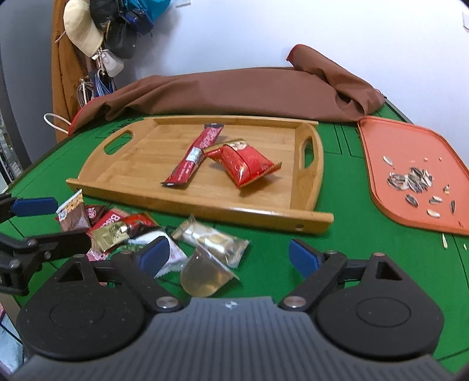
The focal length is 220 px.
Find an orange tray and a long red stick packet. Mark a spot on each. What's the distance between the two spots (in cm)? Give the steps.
Orange tray: pixel (406, 143), depth ≈ 34.2 cm
Long red stick packet: pixel (194, 156), depth ≈ 29.5 cm
Offset in the image plane ≈ 41.8 cm
Depth offset = 34.2 − 29.5 = 4.7 cm
Straight-line distance = √(offset in the image plane² + depth offset²) = √(41.8² + 4.7²) = 42.1 cm
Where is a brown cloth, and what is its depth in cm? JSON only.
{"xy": [319, 90], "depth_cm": 47.0}
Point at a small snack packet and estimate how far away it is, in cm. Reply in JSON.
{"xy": [228, 248], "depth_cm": 19.1}
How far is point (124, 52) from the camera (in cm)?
74.0
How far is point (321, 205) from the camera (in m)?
0.241
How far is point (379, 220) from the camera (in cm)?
21.2
